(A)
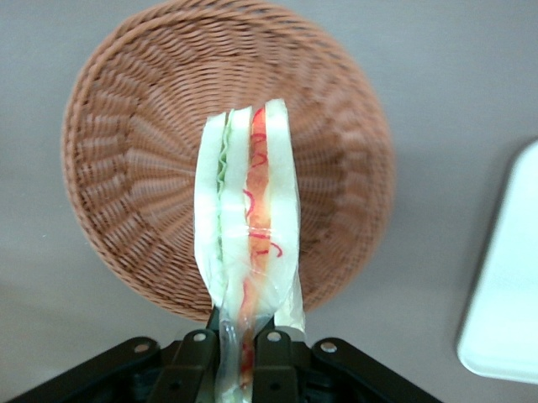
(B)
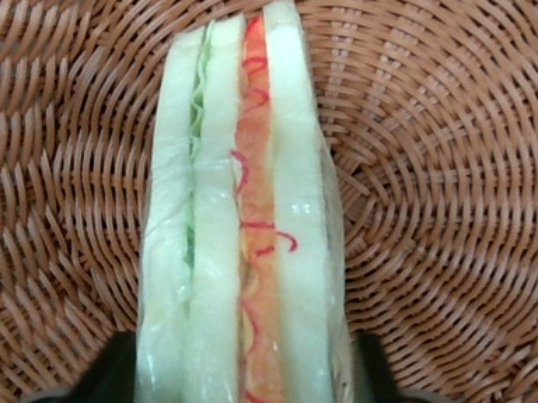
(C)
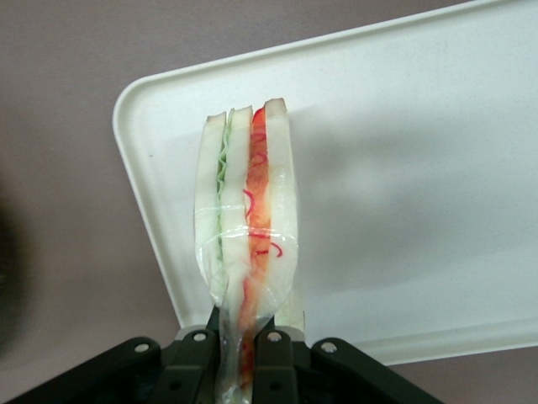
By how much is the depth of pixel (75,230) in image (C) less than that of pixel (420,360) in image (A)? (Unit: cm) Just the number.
11.2
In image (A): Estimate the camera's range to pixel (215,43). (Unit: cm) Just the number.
27.4
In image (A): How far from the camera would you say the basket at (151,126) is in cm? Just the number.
31.8
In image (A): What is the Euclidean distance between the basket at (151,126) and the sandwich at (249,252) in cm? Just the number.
23.1
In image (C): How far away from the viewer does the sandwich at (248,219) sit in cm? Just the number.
14.5
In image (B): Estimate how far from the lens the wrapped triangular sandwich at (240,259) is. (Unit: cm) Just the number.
14.1
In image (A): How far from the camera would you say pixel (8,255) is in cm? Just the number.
40.0
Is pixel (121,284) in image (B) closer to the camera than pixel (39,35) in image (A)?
yes
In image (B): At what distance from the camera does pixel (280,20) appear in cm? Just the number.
17.6
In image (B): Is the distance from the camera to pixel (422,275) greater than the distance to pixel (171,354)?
yes
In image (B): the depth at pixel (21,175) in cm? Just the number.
21.8
